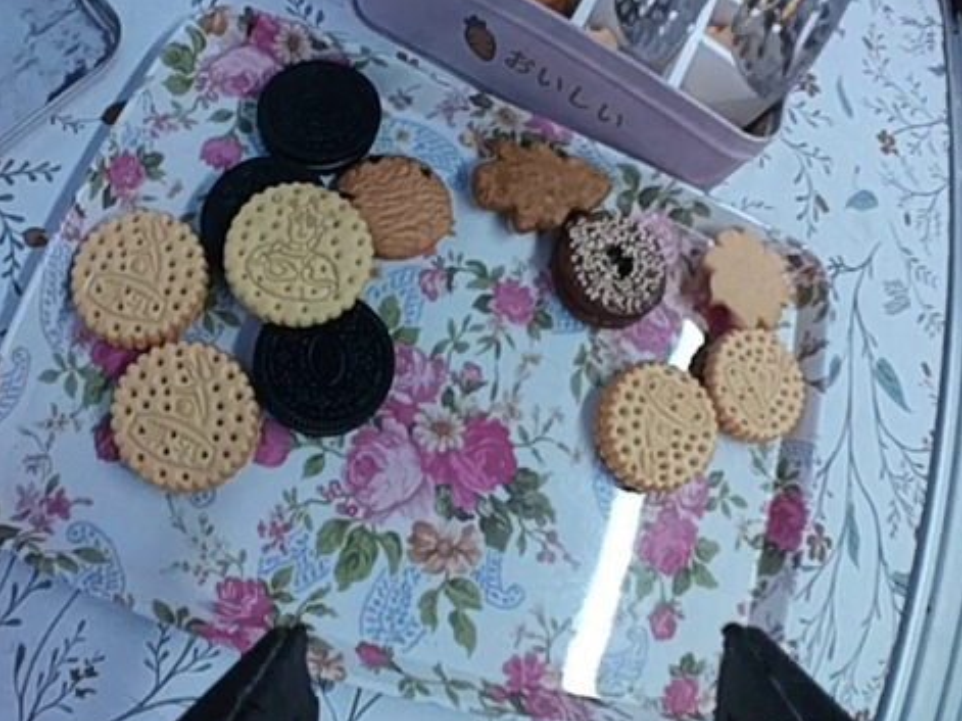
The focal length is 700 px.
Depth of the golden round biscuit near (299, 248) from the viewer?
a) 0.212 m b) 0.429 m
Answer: a) 0.212 m
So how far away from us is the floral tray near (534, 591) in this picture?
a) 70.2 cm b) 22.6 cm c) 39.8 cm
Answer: b) 22.6 cm
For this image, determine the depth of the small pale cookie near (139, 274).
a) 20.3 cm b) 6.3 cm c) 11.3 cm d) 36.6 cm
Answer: a) 20.3 cm
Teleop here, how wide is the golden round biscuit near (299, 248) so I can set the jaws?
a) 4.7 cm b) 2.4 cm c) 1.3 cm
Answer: a) 4.7 cm
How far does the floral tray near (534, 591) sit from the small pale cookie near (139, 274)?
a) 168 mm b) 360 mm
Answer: a) 168 mm
